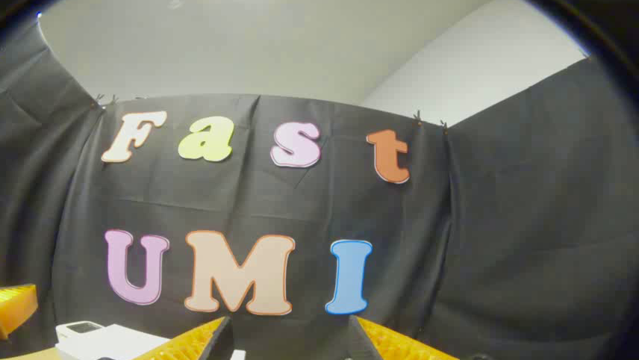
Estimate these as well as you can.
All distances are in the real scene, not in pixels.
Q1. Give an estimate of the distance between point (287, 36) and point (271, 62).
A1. Straight line: 0.364 m.

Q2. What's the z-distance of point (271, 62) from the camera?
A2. 2.001 m.

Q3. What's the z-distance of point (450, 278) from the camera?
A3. 0.760 m or so.

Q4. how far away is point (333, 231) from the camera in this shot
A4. 0.822 m.

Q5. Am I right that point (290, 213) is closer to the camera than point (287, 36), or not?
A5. yes

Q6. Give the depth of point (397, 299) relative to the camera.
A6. Its depth is about 0.765 m.

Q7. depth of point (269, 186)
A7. Looks like 0.837 m.

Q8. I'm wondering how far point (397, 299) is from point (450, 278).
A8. Best guess: 0.235 m.

